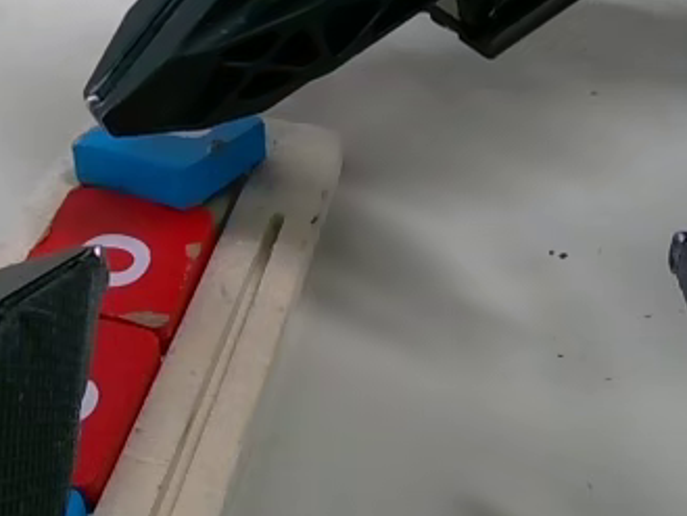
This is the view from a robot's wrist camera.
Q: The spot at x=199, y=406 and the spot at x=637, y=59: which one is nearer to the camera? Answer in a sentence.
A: Measured from the camera, the closer of the spot at x=199, y=406 and the spot at x=637, y=59 is the spot at x=199, y=406.
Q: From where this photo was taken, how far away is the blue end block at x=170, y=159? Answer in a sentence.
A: The distance between the lens and the blue end block at x=170, y=159 is 0.163 metres.
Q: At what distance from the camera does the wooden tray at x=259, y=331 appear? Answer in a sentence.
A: The camera's distance to the wooden tray at x=259, y=331 comes out to 0.159 metres.
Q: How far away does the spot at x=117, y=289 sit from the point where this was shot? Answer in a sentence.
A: The spot at x=117, y=289 has a depth from the camera of 0.151 metres.
